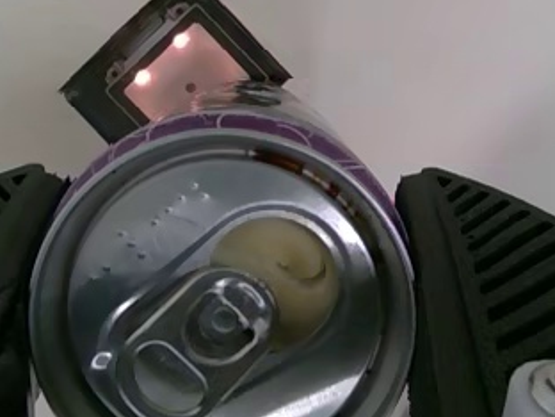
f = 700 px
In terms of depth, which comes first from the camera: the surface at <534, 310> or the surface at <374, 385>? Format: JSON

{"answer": "surface at <534, 310>"}

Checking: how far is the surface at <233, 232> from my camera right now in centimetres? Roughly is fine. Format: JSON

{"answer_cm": 10}

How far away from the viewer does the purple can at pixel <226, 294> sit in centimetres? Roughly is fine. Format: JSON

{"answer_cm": 10}

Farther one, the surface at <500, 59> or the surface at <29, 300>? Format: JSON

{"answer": "surface at <500, 59>"}

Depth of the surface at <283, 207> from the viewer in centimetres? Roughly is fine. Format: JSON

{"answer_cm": 10}

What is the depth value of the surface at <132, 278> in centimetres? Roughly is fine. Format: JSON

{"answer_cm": 10}

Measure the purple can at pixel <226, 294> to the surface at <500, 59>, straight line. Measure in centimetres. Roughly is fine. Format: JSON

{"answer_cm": 21}

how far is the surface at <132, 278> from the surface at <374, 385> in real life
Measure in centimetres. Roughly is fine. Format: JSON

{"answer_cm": 4}

